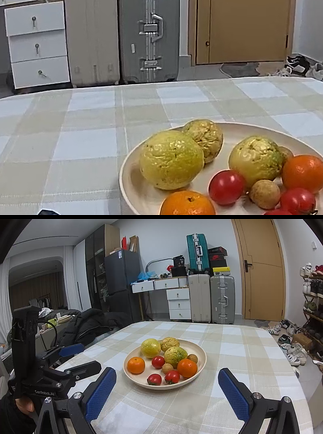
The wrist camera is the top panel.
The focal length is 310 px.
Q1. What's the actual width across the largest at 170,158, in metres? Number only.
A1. 0.069

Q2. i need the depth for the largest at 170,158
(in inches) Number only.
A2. 13.1

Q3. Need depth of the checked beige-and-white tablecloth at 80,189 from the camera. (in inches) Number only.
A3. 14.2

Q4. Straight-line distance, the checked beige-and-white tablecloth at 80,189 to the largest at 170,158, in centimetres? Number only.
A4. 12.7

